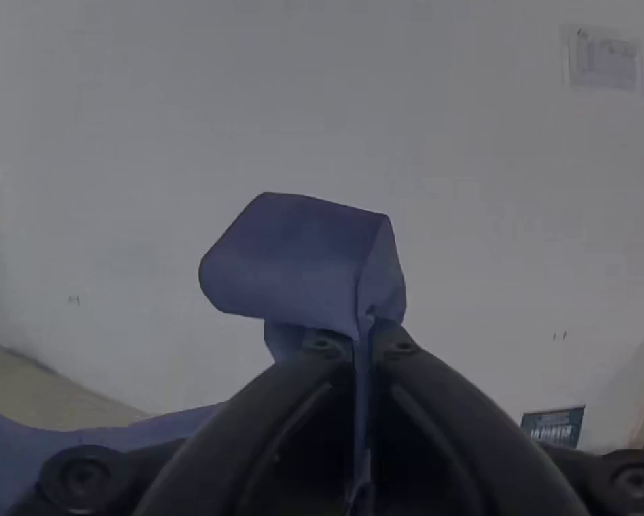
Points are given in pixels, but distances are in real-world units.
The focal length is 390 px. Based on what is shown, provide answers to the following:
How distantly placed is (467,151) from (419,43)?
246 millimetres

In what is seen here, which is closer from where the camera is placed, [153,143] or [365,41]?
[365,41]

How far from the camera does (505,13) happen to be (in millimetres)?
623

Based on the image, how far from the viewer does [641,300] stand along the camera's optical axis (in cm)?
71.1

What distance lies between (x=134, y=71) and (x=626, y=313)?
1310mm

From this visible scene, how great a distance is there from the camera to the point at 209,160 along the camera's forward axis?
80.5 cm

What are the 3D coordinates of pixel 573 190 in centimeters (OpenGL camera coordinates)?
(52.4, 11.8, -68.7)

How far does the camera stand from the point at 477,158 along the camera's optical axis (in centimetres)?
70.8

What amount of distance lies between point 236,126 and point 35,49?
0.750 meters

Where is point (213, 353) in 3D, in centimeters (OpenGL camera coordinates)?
(-25.7, -23.4, -90.4)

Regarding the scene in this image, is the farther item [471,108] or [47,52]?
[47,52]

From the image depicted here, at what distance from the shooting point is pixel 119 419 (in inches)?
36.04

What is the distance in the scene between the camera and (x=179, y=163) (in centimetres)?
81.9

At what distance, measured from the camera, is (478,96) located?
0.678 meters

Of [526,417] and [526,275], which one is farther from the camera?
[526,417]

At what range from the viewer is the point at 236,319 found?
875 millimetres

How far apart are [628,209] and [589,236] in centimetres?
11.7

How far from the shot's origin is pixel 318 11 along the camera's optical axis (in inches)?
27.19

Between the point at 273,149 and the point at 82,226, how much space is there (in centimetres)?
57.4

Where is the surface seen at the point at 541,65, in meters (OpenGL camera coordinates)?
(0.455, 0.379, -0.637)

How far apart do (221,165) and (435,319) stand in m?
0.561
